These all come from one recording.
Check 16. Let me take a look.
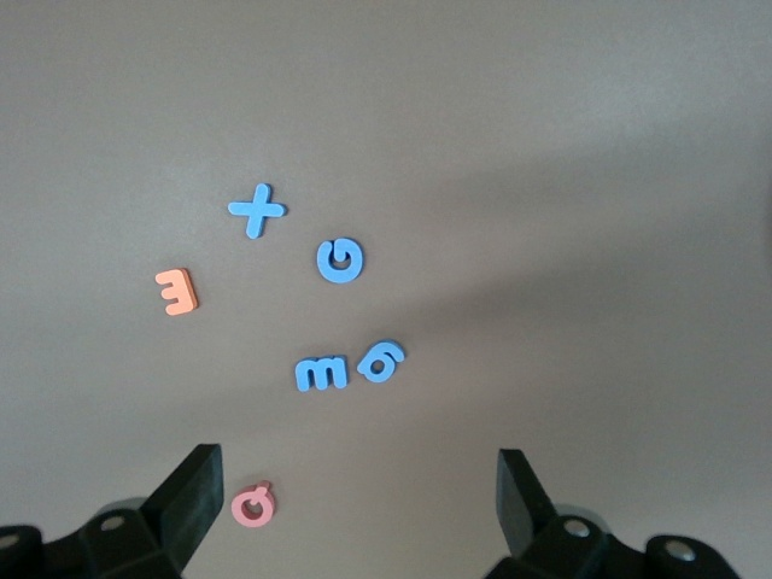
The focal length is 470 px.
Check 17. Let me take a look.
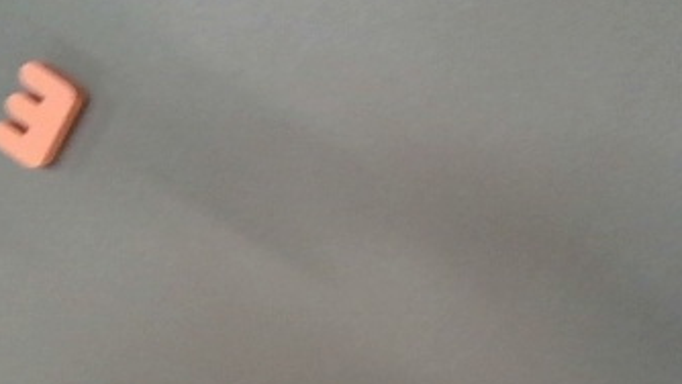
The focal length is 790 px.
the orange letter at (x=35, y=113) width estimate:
0.9 in
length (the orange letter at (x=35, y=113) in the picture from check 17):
1.3 in
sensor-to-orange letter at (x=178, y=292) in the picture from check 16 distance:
13.1 in
